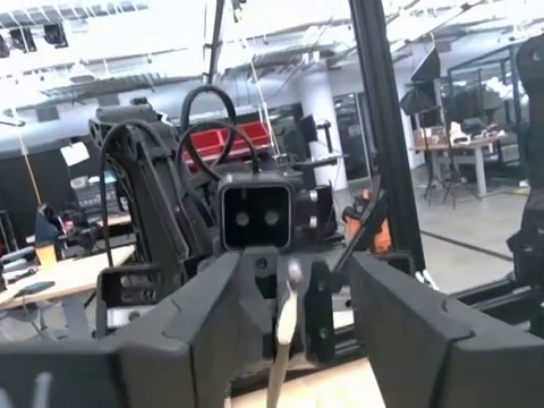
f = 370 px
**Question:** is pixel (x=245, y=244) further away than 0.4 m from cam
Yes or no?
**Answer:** No.

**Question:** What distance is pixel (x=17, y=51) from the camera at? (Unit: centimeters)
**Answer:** ~385.0 cm.

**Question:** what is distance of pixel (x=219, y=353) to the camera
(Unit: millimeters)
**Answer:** ~77 mm.

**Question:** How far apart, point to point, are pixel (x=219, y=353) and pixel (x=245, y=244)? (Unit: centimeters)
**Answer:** ~14.3 cm.

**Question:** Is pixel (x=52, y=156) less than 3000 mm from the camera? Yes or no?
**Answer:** No.

